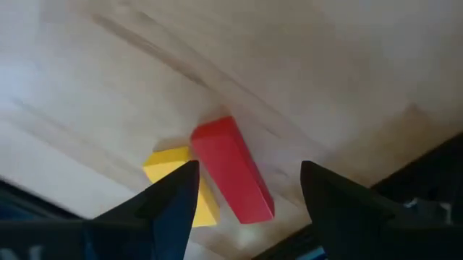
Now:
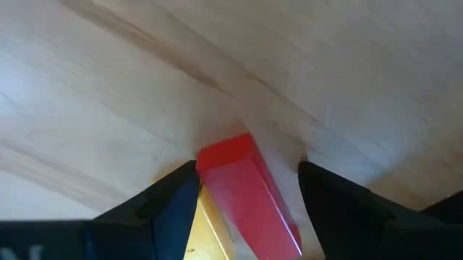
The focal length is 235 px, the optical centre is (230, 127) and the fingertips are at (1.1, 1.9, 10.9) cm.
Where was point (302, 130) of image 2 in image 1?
[268, 120]
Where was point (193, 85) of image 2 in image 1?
[187, 83]
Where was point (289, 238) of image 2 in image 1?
[264, 205]
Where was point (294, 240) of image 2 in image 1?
[268, 207]
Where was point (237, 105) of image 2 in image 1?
[220, 98]
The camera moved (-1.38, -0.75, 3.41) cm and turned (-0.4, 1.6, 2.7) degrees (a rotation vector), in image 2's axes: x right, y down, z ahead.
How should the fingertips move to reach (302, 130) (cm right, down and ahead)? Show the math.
In image 1: (268, 120)
Lens distortion: small
With the camera's turn undone = (268, 120) rotated by (0.4, -1.6, -2.7) degrees = (261, 117)
Parallax in x = 261 − 302 = -41 px
Pixels from centre = 261 − 230 = 31 px
Depth = (focal length × move right − pixels from centre × move ahead) ÷ parallax = (235 × (-1.38) − 31 × 3.41) ÷ (-41) = (-324.3 − 105.71) ÷ (-41) = -430.01 ÷ (-41) = 10.5 cm
Right of the camera = (x − centre x) × depth ÷ focal length = (302 − 230) × 10.5 ÷ 235 = 3.2 cm
Down from the camera = (y − centre y) × depth ÷ focal length = (130 − 127) × 10.5 ÷ 235 = 0.1 cm
Offset = (right, down, depth) − fingertips = (3.2, 0.1, 10.5) − (1.1, 1.9, 10.9) = (2.1, -1.8, -0.4) cm
If I closed now, would that point be between the fingertips? maybe
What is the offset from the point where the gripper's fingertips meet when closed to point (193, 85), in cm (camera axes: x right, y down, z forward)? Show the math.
In image 1: (187, 83)
Lens distortion: small
With the camera's turn undone = (187, 83) rotated by (0.4, -1.6, -2.7) degrees = (178, 83)
Parallax in x = 178 − 193 = -15 px
Pixels from centre = 178 − 230 = -52 px
Depth = (focal length × move right − pixels from centre × move ahead) ÷ parallax = (235 × (-1.38) − (-52) × 3.41) ÷ (-15) = (-324.3 − (-177.32)) ÷ (-15) = -146.98 ÷ (-15) = 9.8 cm
Right of the camera = (x − centre x) × depth ÷ focal length = (193 − 230) × 9.8 ÷ 235 = -1.5 cm
Down from the camera = (y − centre y) × depth ÷ focal length = (85 − 127) × 9.8 ÷ 235 = -1.8 cm
Offset = (right, down, depth) − fingertips = (-1.5, -1.8, 9.8) − (1.1, 1.9, 10.9) = (-2.6, -3.7, -1.1) cm
If I closed now, would that point be between the fingertips? no
